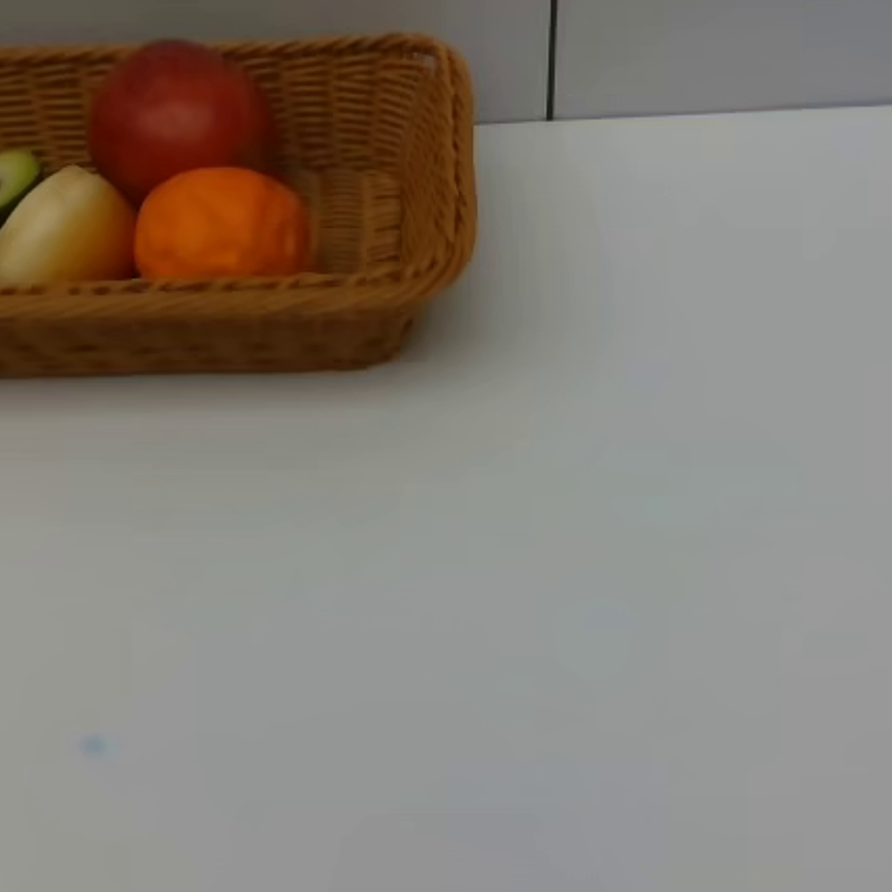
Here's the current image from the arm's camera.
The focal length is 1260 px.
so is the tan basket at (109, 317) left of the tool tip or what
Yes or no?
yes
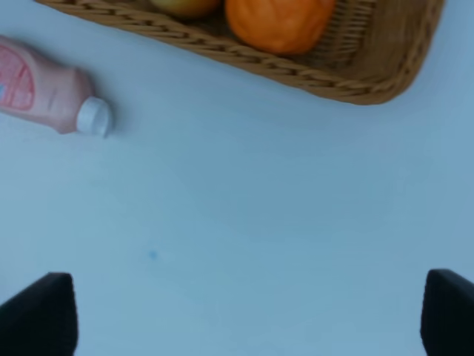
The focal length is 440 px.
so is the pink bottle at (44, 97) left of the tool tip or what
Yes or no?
yes
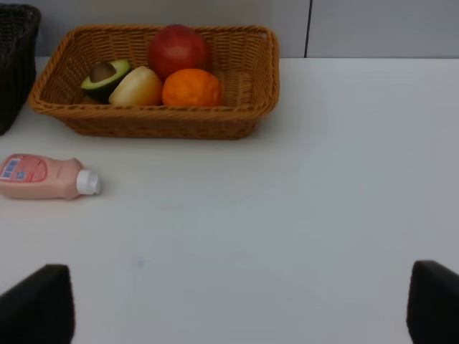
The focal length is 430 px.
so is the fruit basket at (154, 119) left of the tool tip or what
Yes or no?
yes
